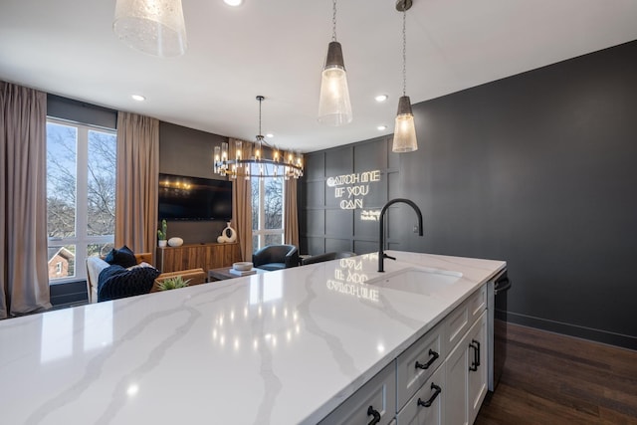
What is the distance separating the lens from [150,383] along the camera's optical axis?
1.91ft

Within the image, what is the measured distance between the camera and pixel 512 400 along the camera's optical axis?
1.90 meters

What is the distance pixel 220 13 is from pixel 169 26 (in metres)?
1.58

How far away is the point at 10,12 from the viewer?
219 centimetres

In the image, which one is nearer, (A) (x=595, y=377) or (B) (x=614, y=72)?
(A) (x=595, y=377)

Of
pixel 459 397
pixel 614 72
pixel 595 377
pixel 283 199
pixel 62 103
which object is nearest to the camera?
pixel 459 397

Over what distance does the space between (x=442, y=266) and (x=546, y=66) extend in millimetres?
2685

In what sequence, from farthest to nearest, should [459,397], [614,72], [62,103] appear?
[62,103] → [614,72] → [459,397]

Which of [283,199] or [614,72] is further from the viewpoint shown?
[283,199]

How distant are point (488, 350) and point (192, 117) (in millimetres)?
4811

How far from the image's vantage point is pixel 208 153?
5305 millimetres

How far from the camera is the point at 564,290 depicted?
2834 mm

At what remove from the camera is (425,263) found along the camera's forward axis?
207cm

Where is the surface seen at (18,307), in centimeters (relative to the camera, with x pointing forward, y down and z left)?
(335, 115, 364)

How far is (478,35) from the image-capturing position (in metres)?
2.46

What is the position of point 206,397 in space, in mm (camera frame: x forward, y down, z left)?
(542, 363, 220)

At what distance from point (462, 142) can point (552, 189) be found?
3.56 feet

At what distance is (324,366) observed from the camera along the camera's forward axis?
661mm

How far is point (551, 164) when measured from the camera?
2918 mm

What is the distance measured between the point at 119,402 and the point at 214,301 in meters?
0.63

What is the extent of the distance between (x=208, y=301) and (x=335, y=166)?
213 inches

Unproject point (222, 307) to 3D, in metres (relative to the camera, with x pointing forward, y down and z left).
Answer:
(1.07, 0.37, 0.37)
